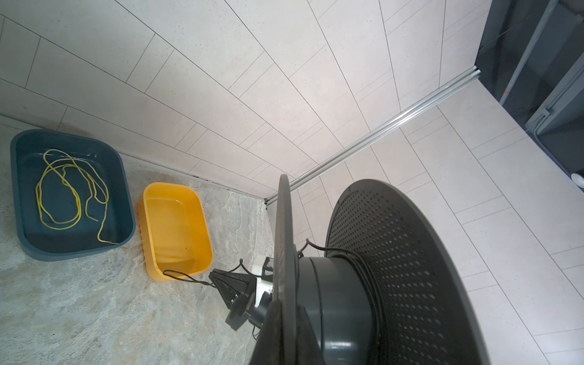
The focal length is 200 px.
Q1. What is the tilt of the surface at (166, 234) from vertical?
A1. 88°

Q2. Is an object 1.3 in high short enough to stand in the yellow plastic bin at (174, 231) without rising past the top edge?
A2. yes

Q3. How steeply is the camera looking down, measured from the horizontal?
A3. 22°

